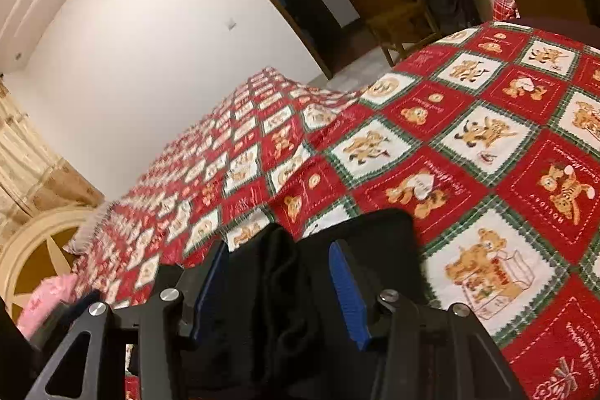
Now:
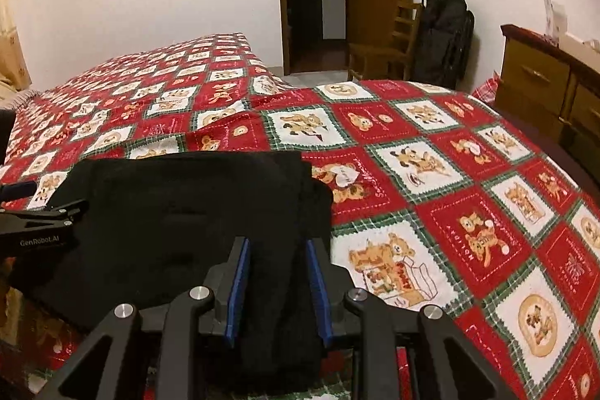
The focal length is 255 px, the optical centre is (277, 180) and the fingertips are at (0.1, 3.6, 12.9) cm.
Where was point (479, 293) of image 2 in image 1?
[574, 258]
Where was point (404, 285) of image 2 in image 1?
[502, 282]
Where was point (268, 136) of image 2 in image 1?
[340, 176]
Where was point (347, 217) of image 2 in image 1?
[436, 230]
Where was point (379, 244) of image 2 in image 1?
[471, 247]
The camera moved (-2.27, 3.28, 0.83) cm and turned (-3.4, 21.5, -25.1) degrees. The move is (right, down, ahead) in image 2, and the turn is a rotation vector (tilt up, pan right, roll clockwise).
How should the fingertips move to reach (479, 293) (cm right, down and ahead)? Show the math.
Same point in image 1: (574, 258)
Lens distortion: too large to triangulate
Depth by eye ≈ 11.5 cm
Right of the camera ≈ 13.3 cm
Down from the camera ≈ 7.4 cm
From the fingertips = (right, down, depth) - fingertips = (13.3, 7.4, 11.5) - (0.1, 3.6, 12.9) = (13.2, 3.8, -1.4) cm
Between the fingers? no
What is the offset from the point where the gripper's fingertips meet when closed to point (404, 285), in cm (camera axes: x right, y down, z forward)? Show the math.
Same point in image 1: (502, 282)
Lens distortion: too large to triangulate
Depth by eye ≈ 13.0 cm
Right of the camera ≈ 7.6 cm
Down from the camera ≈ 6.3 cm
From the fingertips = (right, down, depth) - fingertips = (7.6, 6.3, 13.0) - (0.1, 3.6, 12.9) = (7.5, 2.7, 0.1) cm
Between the fingers? no
